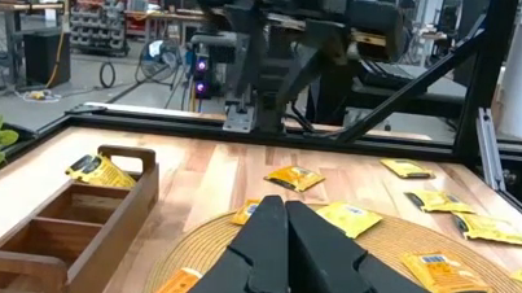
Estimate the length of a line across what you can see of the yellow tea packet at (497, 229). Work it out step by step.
Real span ≈ 8.0 cm
Opposite edges: (457, 224), (520, 232)
Span in the image = √((520 - 457)² + (232 - 224)²) = 64 px
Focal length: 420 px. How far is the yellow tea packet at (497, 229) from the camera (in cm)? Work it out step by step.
Depth = focal length × real span / span in the image = 420 × 8.0 / 64 = 52.5 cm
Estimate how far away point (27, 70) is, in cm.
377.8
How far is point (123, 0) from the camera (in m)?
4.391
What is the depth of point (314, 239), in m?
0.081
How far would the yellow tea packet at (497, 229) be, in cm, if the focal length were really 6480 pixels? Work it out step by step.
Depth = focal length × real span / span in the image = 6480 × 8.0 / 64 = 810.0 cm
